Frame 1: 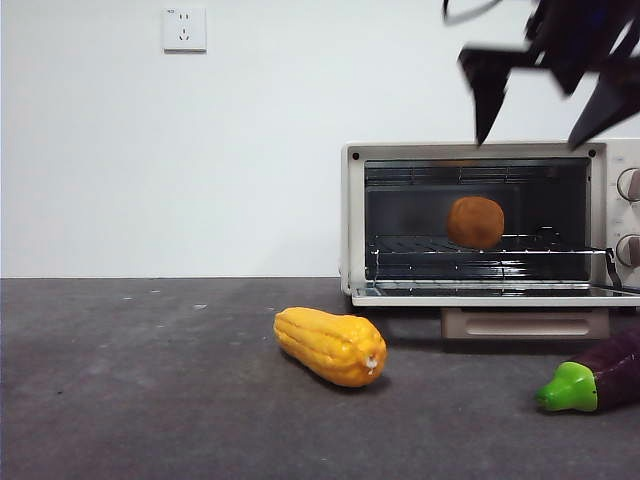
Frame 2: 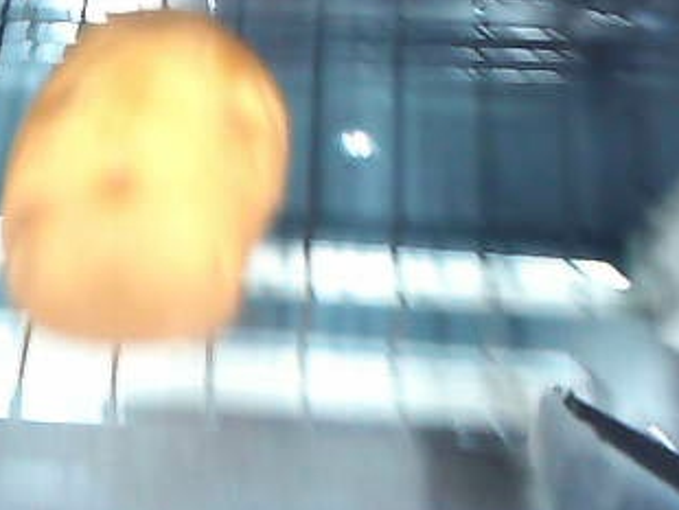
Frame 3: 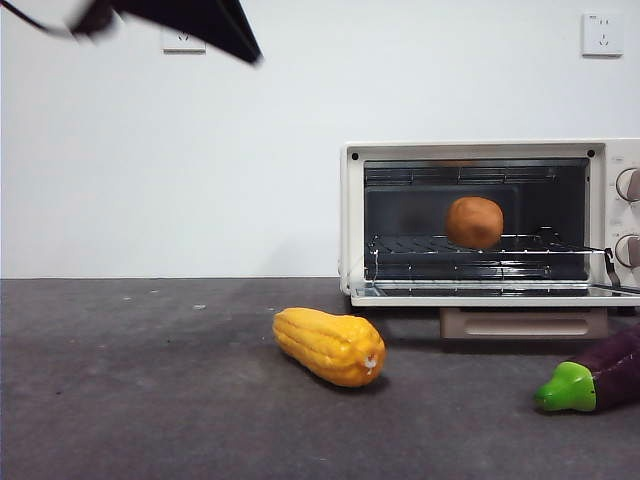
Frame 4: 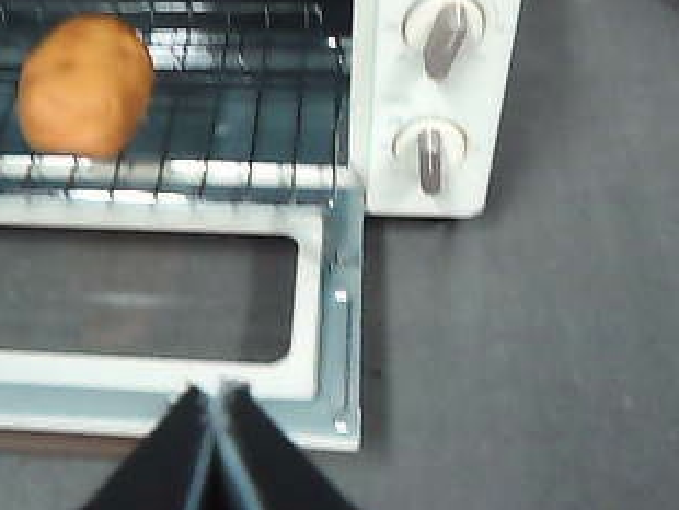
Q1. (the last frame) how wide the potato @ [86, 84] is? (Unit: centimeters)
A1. 6.8 centimeters

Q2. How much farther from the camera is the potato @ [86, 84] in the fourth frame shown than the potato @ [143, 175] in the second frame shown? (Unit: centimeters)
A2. 28.5 centimeters

